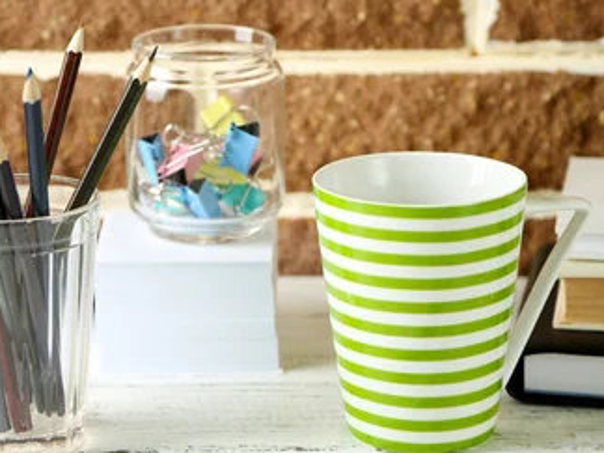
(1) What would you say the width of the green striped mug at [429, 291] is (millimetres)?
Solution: Probably around 81 mm.
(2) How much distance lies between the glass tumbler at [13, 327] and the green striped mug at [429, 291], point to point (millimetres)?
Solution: Approximately 154 mm.
